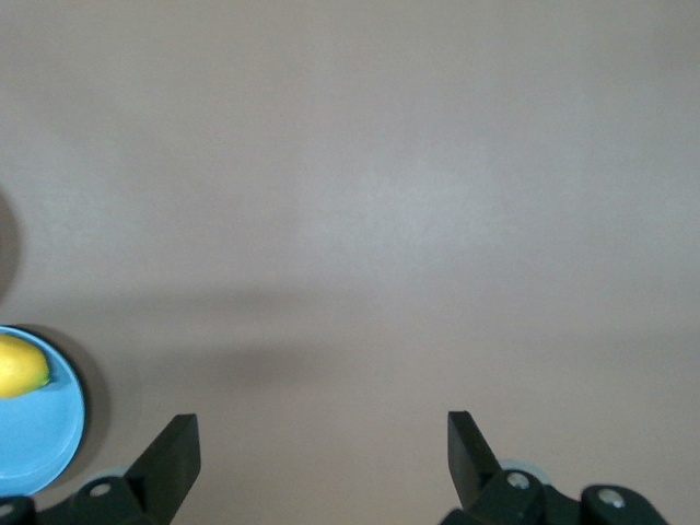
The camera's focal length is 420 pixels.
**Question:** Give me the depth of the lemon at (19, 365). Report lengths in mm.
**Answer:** 449 mm

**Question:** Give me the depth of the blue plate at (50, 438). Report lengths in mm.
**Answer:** 486 mm

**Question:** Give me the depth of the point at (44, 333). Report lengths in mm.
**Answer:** 492 mm

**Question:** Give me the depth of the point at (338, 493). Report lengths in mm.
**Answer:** 511 mm

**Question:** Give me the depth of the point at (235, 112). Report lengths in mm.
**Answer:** 484 mm

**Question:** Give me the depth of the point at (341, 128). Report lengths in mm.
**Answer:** 488 mm

